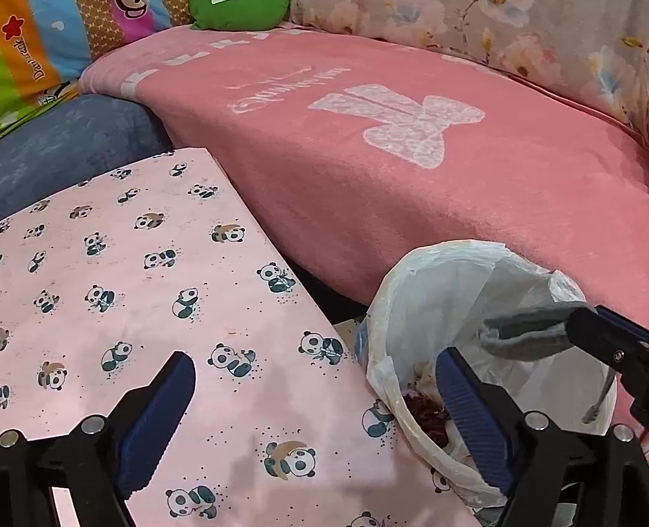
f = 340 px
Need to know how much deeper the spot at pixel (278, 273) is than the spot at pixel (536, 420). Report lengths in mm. 241 mm
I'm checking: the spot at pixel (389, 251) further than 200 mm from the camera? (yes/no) yes
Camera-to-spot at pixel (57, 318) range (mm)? 251 mm
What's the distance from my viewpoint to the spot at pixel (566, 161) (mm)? 424 mm
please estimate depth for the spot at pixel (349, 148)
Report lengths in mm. 390 mm
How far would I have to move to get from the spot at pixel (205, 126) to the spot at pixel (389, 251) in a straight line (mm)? 351 mm
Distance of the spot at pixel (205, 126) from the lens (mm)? 497 mm
